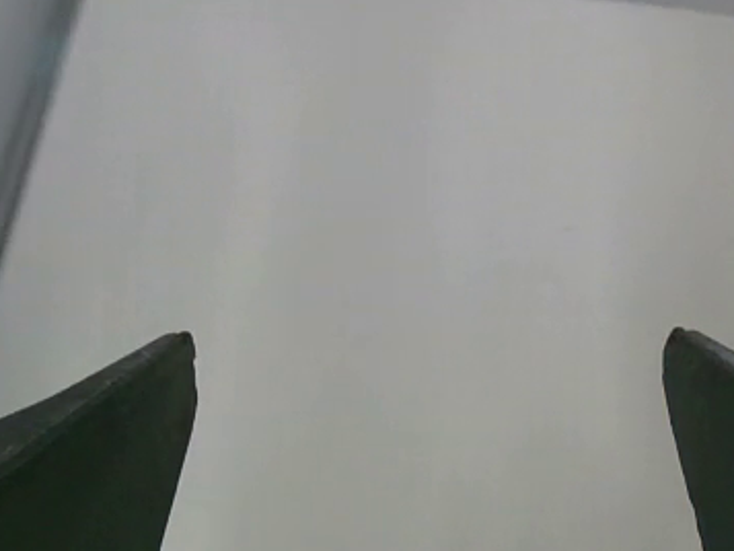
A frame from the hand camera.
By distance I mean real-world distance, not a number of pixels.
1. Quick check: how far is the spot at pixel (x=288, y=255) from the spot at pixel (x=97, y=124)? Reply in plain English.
Approximately 15.4 cm.
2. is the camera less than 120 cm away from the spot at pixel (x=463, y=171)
yes
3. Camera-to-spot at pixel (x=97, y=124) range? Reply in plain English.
Around 52.9 cm.
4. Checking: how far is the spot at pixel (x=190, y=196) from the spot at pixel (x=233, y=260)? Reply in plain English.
Approximately 5.2 cm.
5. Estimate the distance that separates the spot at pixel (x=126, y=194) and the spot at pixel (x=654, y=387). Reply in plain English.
Looks like 34.3 cm.
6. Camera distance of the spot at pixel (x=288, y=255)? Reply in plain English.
Depth: 49.7 cm.
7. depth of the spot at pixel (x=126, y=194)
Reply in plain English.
It's roughly 51.2 cm from the lens.
